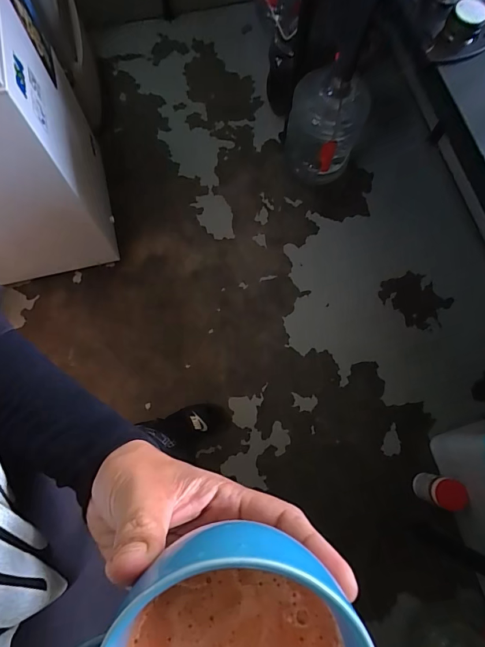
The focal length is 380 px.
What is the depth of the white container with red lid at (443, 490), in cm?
123.6
